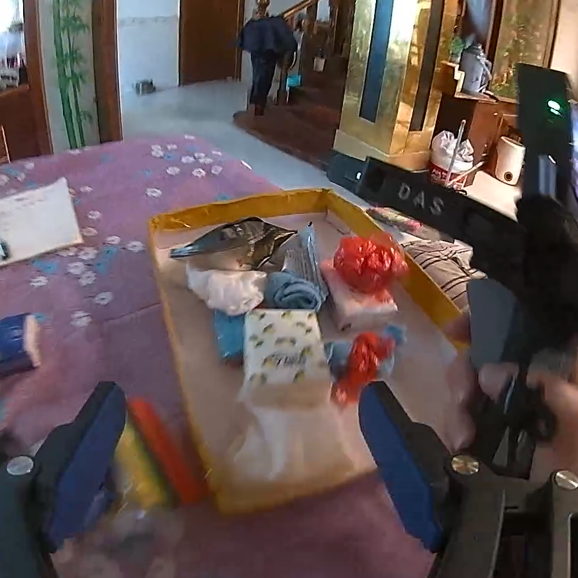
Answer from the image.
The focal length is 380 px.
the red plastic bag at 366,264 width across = 4.9 cm.
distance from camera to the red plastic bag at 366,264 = 32.0 cm.
